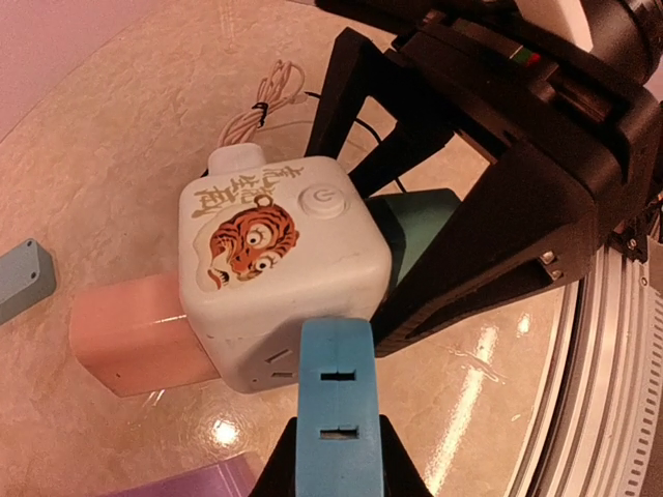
1. How far away does the spot at <411, 286> sit from the point where this was shot?
1) 9 cm 2) 4 cm
1)
2. the spot at <287, 262> vs the spot at <530, 134>, which is further away
1) the spot at <287, 262> 2) the spot at <530, 134>
1)
3. Who's farther from the camera here, the spot at <545, 262> or the spot at <299, 167>?
1) the spot at <545, 262> 2) the spot at <299, 167>
2)
4. How far off is the spot at <238, 302> from whoever took this picture?
1) 5 cm 2) 3 cm 3) 2 cm 4) 8 cm
4)
5. Please tell me the depth of the spot at <335, 342> as seen from the camera.
1) 8 cm 2) 4 cm 3) 12 cm 4) 6 cm
1)
